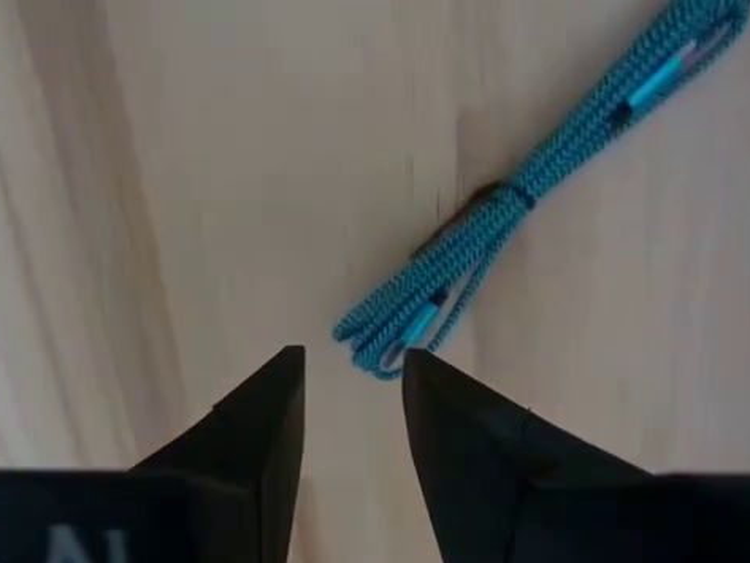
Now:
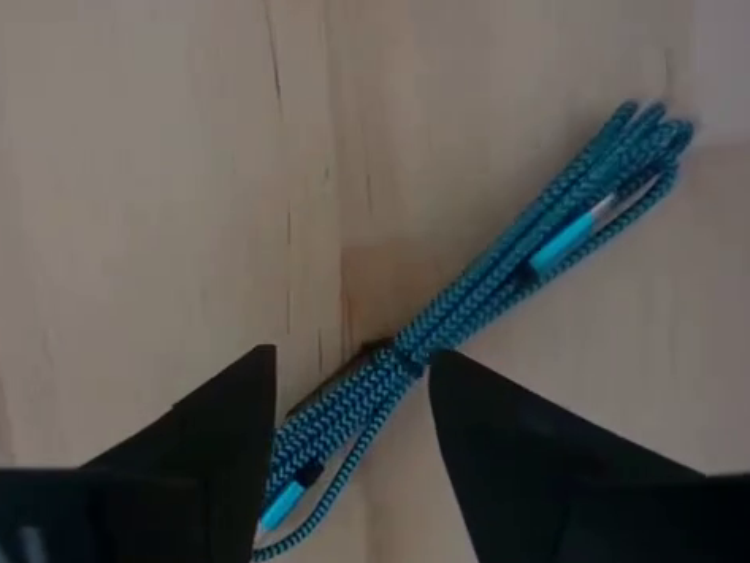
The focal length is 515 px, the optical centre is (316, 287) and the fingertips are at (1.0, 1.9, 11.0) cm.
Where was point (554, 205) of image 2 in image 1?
[654, 47]
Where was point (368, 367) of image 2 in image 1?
[487, 204]
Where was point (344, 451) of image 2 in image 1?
[466, 278]
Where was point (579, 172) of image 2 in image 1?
[676, 15]
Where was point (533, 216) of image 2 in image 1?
[636, 58]
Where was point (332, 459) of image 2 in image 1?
[456, 284]
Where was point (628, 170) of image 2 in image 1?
[706, 21]
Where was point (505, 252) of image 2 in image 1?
[609, 92]
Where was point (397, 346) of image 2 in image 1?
[513, 184]
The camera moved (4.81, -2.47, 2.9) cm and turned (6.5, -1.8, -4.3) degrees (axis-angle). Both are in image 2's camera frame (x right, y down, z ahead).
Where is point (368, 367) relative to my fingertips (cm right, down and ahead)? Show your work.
Match in image 1: (487, 204)
Lens distortion: small
Corrected for the turn = (487, 204) rotated by (-6.5, 1.8, 4.3) degrees = (507, 276)
Shift in x = 507 - 368 = 139 px
Pixels from centre = 507 - 316 = 191 px
Depth = (focal length * move right - pixels from centre * move ahead) / shift = (515 * 4.81 - 191 * 2.9) / 139 = (2477.15 - 553.9) / 139 = 1923.25 / 139 = 13.8 cm
Right of the camera = (x - centre x) * depth / focal length = (368 - 316) * 13.8 / 515 = 1.4 cm
Down from the camera = (y - centre y) * depth / focal length = (367 - 287) * 13.8 / 515 = 2.1 cm
Offset = (right, down, depth) - fingertips = (1.4, 2.1, 13.8) - (1.0, 1.9, 11.0) = (0.4, 0.2, 2.8) cm
Between the fingers? no
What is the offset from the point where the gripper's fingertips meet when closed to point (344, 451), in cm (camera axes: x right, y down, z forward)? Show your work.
Match in image 1: (466, 278)
Lens distortion: small
Corrected for the turn = (466, 278) rotated by (-6.5, 1.8, 4.3) degrees = (483, 349)
Shift in x = 483 - 344 = 139 px
Pixels from centre = 483 - 316 = 167 px
Depth = (focal length * move right - pixels from centre * move ahead) / shift = (515 * 4.81 - 167 * 2.9) / 139 = (2477.15 - 484.3) / 139 = 1992.85 / 139 = 14.3 cm
Right of the camera = (x - centre x) * depth / focal length = (344 - 316) * 14.3 / 515 = 0.8 cm
Down from the camera = (y - centre y) * depth / focal length = (451 - 287) * 14.3 / 515 = 4.6 cm
Offset = (right, down, depth) - fingertips = (0.8, 4.6, 14.3) - (1.0, 1.9, 11.0) = (-0.2, 2.7, 3.3) cm
Between the fingers? no
